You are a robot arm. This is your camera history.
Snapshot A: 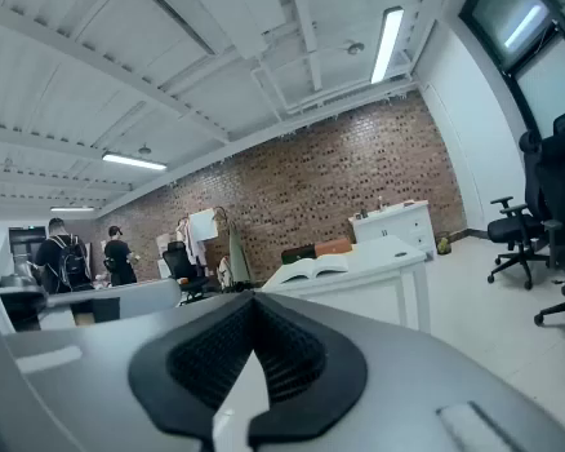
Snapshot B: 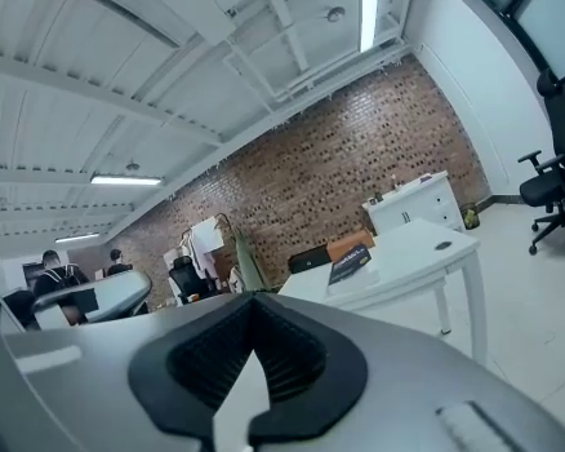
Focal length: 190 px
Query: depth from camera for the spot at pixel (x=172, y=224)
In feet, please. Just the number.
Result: 11.9
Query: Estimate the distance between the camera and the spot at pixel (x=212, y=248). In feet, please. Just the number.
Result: 9.5
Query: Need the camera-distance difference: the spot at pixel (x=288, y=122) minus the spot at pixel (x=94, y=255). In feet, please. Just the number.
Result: -5.6
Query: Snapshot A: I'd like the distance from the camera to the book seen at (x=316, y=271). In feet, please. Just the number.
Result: 3.1
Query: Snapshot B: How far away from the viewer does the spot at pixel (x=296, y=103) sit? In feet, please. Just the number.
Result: 8.3
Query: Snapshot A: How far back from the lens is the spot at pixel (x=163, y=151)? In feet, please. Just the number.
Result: 10.1
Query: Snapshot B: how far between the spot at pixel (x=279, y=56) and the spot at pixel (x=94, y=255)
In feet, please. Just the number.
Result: 22.8
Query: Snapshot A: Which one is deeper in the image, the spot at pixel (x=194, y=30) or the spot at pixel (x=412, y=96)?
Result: spot at pixel (x=412, y=96)
